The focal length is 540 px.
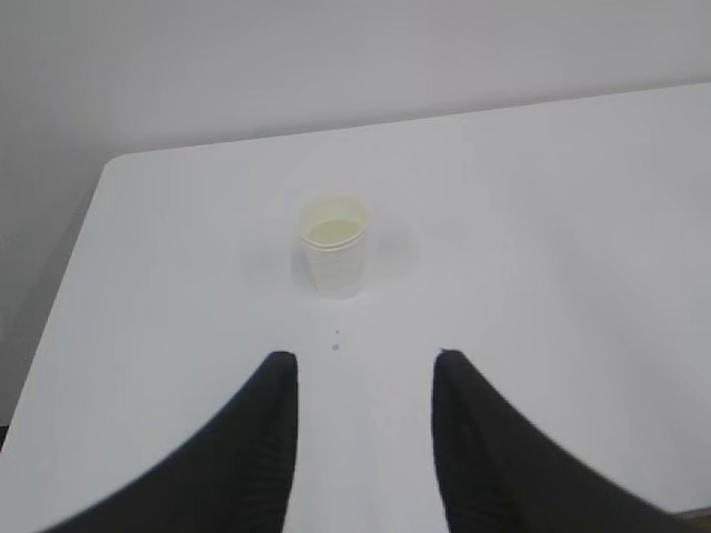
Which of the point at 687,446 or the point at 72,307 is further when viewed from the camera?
the point at 72,307

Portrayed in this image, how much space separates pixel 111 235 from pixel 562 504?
659 millimetres

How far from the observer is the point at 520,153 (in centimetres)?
70.5

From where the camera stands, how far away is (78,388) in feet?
1.628

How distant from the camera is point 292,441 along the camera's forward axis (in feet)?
0.376

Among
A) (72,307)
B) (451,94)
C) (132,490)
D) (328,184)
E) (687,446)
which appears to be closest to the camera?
(132,490)

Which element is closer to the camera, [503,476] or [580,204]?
[503,476]

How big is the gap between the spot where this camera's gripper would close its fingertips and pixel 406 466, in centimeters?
33.2

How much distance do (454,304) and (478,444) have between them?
45.8 cm

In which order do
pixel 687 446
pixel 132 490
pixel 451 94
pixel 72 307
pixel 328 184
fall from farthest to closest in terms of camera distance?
1. pixel 451 94
2. pixel 328 184
3. pixel 72 307
4. pixel 687 446
5. pixel 132 490

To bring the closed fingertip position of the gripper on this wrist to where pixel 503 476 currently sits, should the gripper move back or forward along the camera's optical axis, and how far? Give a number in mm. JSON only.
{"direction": "back", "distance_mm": 48}

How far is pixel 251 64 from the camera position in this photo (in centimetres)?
72.1

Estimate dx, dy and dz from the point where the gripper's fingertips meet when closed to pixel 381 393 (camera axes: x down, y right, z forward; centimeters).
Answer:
(9.3, 2.0, 34.9)

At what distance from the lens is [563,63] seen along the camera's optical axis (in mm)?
776

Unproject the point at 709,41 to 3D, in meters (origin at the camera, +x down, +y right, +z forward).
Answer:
(-0.292, 0.499, 0.775)

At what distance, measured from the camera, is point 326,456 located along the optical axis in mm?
432

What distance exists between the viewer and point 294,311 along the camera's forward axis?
1.785ft

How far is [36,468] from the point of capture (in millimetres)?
443

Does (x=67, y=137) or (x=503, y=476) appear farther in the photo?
(x=67, y=137)

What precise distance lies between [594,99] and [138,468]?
731 millimetres

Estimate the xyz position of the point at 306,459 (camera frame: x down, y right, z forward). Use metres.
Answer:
(0.166, -0.039, 0.432)

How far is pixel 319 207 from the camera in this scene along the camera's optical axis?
539 mm

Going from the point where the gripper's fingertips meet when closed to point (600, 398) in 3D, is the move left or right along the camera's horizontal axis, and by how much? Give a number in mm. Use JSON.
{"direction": "right", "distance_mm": 198}

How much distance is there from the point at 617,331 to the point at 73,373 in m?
0.497

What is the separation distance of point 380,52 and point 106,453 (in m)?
0.563

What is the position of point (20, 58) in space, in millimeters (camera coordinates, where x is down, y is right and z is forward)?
(-234, -412, 678)

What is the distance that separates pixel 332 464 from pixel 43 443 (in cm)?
24.3
